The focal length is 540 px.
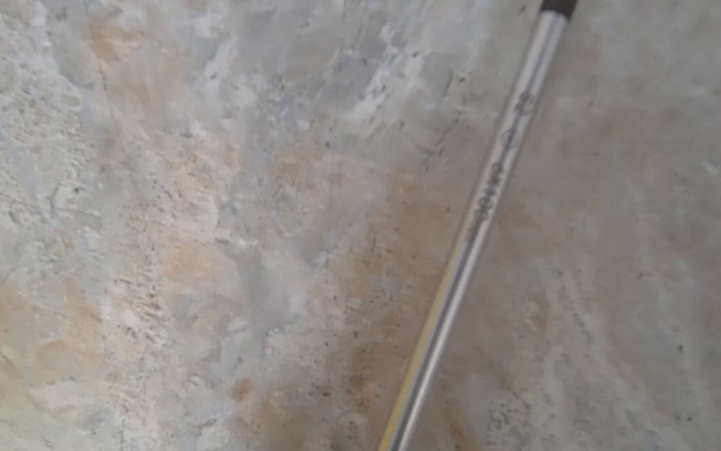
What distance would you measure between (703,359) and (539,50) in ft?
0.211

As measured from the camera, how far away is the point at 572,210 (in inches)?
4.36

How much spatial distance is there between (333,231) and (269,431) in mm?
43

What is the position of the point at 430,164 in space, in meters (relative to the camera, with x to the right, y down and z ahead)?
(0.014, -0.011, 0.114)

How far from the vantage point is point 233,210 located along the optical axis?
0.386 feet

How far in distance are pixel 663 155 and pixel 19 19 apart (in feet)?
0.454

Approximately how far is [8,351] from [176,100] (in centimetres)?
6.8

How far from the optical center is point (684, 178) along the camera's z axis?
109 millimetres

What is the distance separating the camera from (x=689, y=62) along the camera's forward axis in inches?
4.32

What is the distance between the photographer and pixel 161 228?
11.9 centimetres

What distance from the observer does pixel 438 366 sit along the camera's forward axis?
0.367 feet

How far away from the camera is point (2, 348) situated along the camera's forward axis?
0.401ft

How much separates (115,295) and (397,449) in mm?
70

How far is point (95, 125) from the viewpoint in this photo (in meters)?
0.122

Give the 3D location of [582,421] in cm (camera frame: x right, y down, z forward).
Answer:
(4.4, 3.7, 10.9)

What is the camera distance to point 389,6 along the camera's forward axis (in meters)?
0.116

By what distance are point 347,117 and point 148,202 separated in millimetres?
47

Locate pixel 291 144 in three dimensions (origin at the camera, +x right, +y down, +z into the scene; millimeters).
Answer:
(-15, -15, 117)
